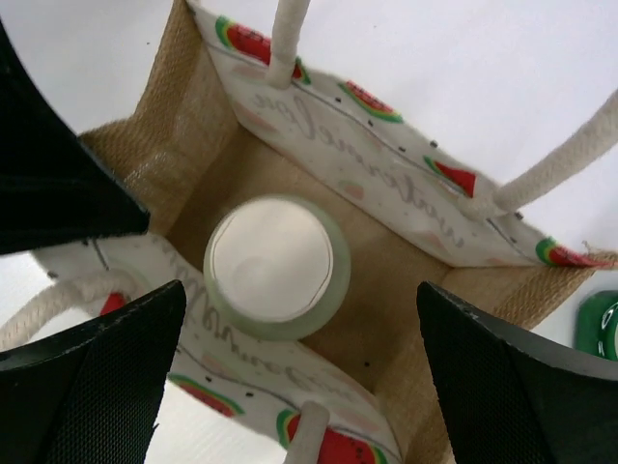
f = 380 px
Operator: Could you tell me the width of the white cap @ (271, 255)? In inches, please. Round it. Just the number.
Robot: 2
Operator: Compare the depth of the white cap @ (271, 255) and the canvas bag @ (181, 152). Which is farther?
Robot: canvas bag
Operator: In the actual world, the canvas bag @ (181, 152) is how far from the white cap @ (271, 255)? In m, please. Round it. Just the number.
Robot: 0.09
